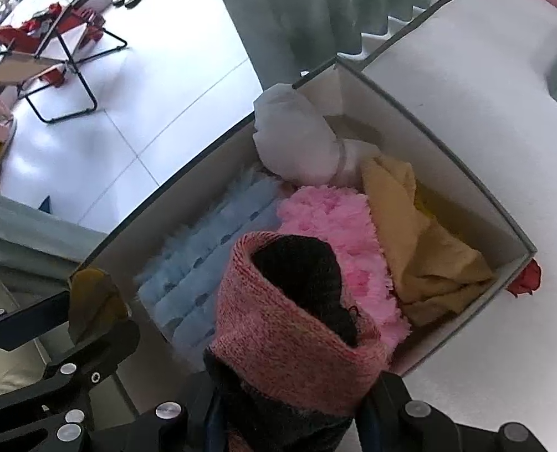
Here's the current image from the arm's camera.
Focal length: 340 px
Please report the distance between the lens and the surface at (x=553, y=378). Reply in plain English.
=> Relative to the camera, the surface at (x=553, y=378) sits at a depth of 8.3 in.
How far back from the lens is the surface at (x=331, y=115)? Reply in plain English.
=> The distance from the camera to the surface at (x=331, y=115) is 11.9 in.
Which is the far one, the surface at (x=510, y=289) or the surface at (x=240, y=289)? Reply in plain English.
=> From the camera's viewpoint, the farther of the surface at (x=510, y=289) and the surface at (x=240, y=289) is the surface at (x=510, y=289).
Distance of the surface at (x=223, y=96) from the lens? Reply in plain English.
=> Looking through the camera, the surface at (x=223, y=96) is about 43.4 in away.
